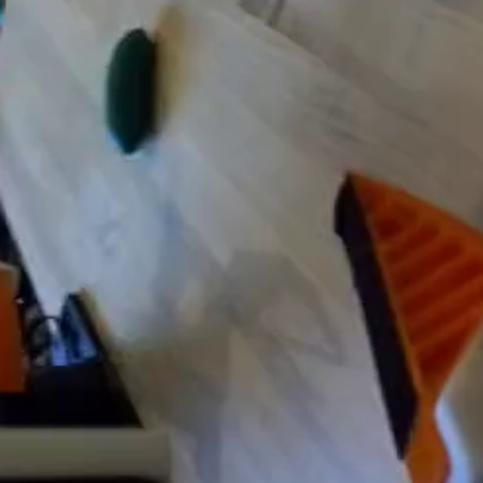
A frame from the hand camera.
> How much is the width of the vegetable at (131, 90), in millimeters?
35 mm wide.
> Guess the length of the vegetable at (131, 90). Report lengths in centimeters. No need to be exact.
Probably 9 cm.
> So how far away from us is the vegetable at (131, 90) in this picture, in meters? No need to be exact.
Roughly 0.51 m.
